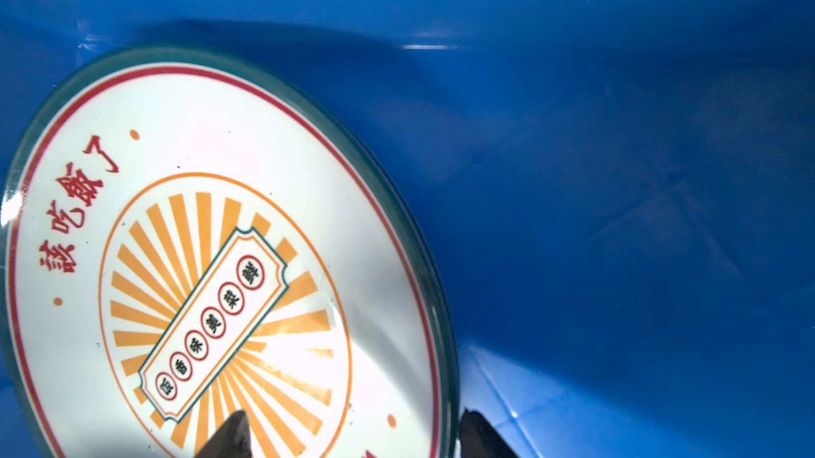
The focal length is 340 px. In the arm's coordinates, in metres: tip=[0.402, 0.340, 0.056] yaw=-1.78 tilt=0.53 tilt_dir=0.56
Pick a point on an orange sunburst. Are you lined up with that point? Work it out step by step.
Orange sunburst: pixel (205, 228)
Going straight down, the gripper lands at: (371, 401)
Gap right in the picture: about -0.066 m
Gap up in the picture: about 0.049 m
Picture right, in the arm's axes = (cos(yaw), sin(yaw)) = (cos(-1.78), sin(-1.78)) = (-0.208, -0.978)
Picture up, in the arm's axes = (-sin(yaw), cos(yaw)) = (0.978, -0.208)
Move = gap right * picture right + gap up * picture up = -0.066 * (-0.208, -0.978) + 0.049 * (0.978, -0.208) = (0.062, 0.054) m
Goal = tip + move = (0.402, 0.340) + (0.062, 0.054) = (0.464, 0.394) m
Distance to move = sqrt(0.062^2 + 0.054^2) = 0.082 m
Lined up (within 0.02 m)? 0.082 >= 0.02, so no
